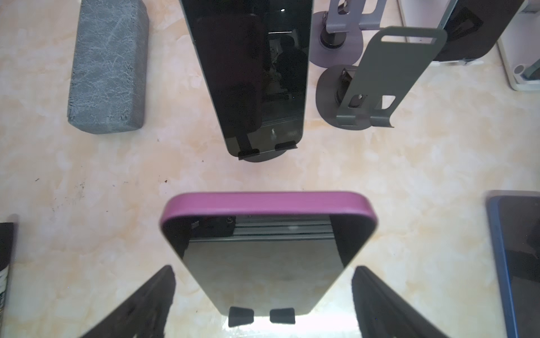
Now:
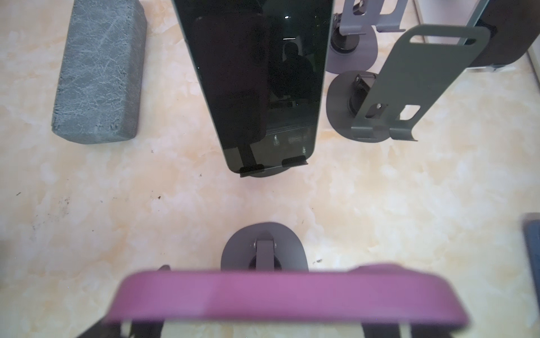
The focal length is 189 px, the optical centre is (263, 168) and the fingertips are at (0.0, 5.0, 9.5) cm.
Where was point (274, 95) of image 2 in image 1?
[269, 88]
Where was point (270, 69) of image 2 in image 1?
[264, 64]
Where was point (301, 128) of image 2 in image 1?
[297, 120]
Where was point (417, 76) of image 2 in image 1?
[389, 70]
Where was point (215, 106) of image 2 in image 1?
[216, 97]
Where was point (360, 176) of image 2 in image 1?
[345, 160]
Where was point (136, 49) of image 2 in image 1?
[140, 45]
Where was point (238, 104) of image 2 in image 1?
[237, 96]
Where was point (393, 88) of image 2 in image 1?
[371, 80]
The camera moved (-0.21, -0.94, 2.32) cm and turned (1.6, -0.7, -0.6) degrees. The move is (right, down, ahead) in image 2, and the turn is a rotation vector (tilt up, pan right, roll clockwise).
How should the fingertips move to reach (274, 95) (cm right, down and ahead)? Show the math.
Match in image 1: (269, 88)
Lens distortion: small
Corrected for the turn = (269, 88) rotated by (-1.6, 0.7, 0.6) degrees = (272, 94)
Parallax in x = 272 − 274 = -2 px, too small to triangulate
Depth by eye ≈ 11.2 cm
Right of the camera ≈ 0.6 cm
Down from the camera ≈ -4.1 cm
Offset = (right, down, depth) − fingertips = (0.6, -4.1, 11.2) − (0.0, 5.0, 9.5) = (0.6, -9.1, 1.7) cm
Between the fingers? no
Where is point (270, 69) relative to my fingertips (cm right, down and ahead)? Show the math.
Match in image 1: (264, 64)
Lens distortion: small
Corrected for the turn = (264, 64) rotated by (-1.6, 0.7, 0.6) degrees = (267, 71)
Parallax in x = 267 − 270 = -3 px, too small to triangulate
Depth by eye ≈ 10.2 cm
Right of the camera ≈ 0.4 cm
Down from the camera ≈ -5.0 cm
Offset = (right, down, depth) − fingertips = (0.4, -5.0, 10.2) − (0.0, 5.0, 9.5) = (0.4, -10.0, 0.7) cm
Between the fingers? no
